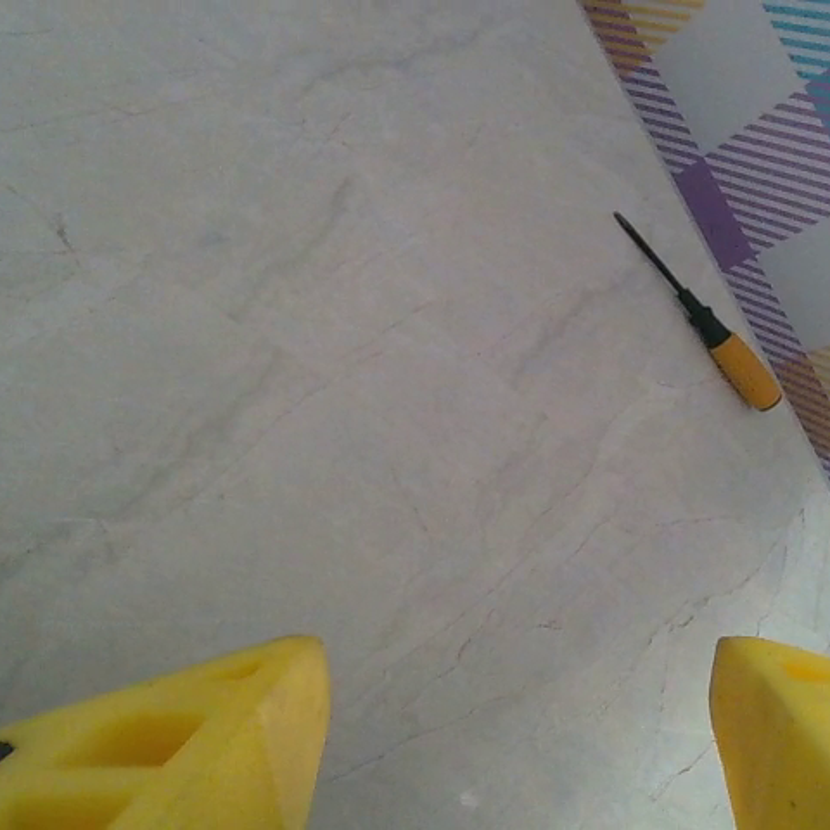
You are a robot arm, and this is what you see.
Determine the axial distance between the fingertips and the orange-handled screwdriver near column 711, row 324. In millimeters, please.
Answer:
350
Relative to the TCP, is the orange-handled screwdriver near column 711, row 324 off to the right? True or false?
Answer:
True
